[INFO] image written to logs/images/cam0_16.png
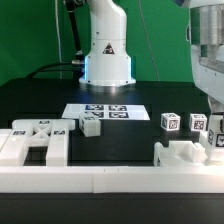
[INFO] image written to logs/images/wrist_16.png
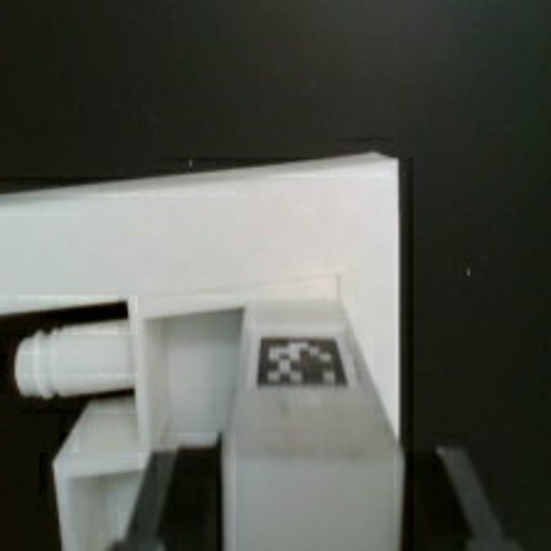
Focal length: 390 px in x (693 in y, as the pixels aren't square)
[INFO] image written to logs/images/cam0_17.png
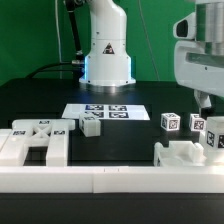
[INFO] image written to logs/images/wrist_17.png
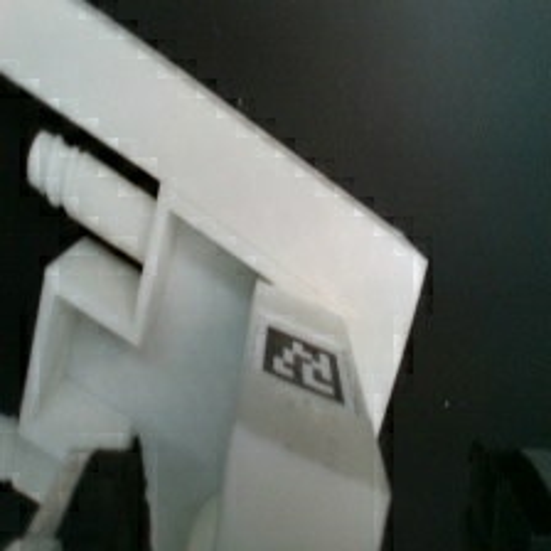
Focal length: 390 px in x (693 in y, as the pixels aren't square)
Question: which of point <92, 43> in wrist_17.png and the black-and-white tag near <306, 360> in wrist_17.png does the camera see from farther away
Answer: The more distant is point <92, 43> in wrist_17.png.

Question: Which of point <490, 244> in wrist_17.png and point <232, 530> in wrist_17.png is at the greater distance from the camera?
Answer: Point <490, 244> in wrist_17.png is the farther one.

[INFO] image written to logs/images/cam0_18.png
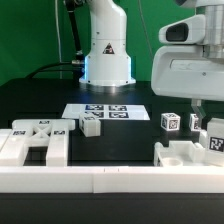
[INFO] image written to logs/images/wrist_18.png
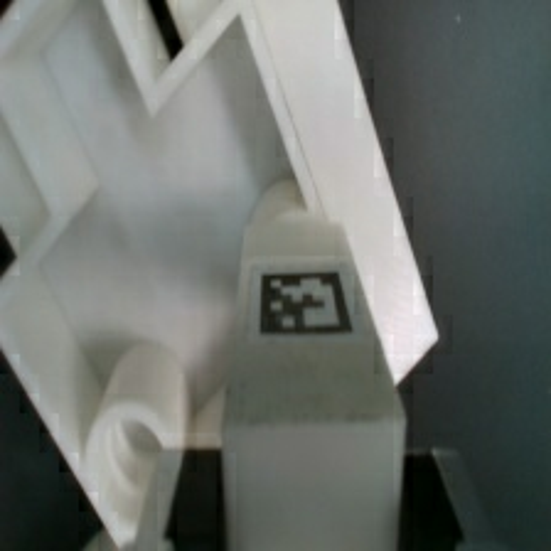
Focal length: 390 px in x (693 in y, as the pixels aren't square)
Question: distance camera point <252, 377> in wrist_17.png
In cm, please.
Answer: I'd say 8.7cm.

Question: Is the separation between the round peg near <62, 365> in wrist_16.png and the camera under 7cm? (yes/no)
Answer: no

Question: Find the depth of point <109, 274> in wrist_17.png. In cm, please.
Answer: About 14.6cm.

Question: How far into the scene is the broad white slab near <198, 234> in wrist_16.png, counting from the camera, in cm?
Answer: Estimated at 12.6cm.

